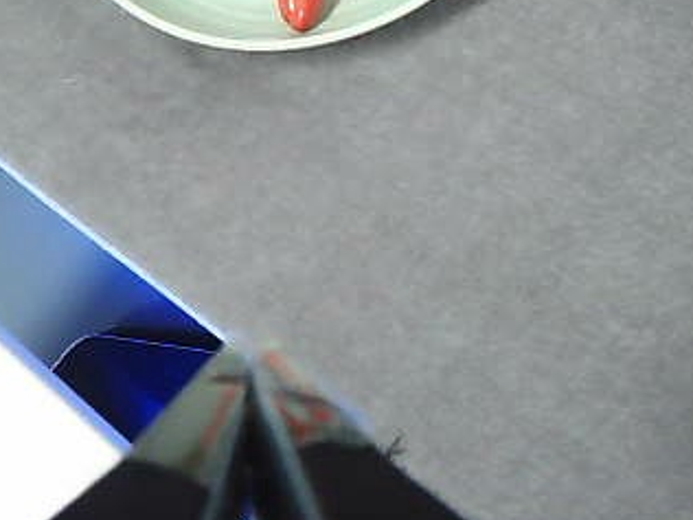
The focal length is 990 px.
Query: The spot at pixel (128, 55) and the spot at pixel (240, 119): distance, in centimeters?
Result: about 5.5 centimetres
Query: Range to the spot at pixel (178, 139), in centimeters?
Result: about 36.7 centimetres
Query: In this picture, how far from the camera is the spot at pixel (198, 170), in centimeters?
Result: about 36.3 centimetres
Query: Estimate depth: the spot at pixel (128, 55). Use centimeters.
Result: about 37.7 centimetres
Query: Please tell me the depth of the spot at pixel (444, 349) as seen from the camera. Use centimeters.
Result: about 33.8 centimetres
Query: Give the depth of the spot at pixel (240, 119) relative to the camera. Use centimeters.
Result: about 36.5 centimetres
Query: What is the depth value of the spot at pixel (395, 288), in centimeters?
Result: about 34.4 centimetres
